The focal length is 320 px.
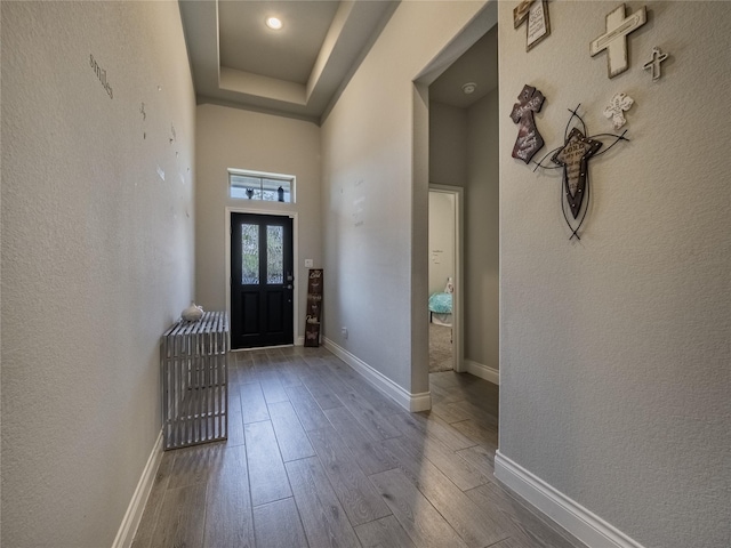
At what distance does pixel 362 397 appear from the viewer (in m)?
2.86

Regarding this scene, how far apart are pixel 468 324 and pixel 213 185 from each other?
3908mm

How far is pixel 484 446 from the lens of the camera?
2076mm

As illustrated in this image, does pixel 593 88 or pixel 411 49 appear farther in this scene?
pixel 411 49

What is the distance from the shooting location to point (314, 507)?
5.05 feet

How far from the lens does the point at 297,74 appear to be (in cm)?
444

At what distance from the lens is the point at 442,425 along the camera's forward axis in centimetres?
237

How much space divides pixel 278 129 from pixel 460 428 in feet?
15.3

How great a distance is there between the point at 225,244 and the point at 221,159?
1.23 meters

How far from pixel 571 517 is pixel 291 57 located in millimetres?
5014

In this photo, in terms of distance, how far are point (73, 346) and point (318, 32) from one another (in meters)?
4.02

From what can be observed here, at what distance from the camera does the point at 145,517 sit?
1.47 m

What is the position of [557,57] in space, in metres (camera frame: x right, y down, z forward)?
(0.87, -0.97, 1.43)

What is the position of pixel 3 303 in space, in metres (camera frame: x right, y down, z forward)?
(-0.71, 0.06, 0.63)

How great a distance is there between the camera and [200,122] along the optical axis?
4.45 metres

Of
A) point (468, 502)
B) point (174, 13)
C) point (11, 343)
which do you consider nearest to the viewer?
point (11, 343)

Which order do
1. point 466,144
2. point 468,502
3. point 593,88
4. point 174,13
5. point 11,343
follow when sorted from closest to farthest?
1. point 11,343
2. point 593,88
3. point 468,502
4. point 174,13
5. point 466,144

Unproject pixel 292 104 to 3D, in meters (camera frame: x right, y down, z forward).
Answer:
(-1.06, -2.48, 4.65)

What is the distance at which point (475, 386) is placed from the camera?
3.20m

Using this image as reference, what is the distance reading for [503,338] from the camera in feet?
5.71

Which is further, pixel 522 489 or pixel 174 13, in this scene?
pixel 174 13

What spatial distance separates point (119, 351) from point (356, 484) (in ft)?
4.32

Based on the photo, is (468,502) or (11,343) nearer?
(11,343)
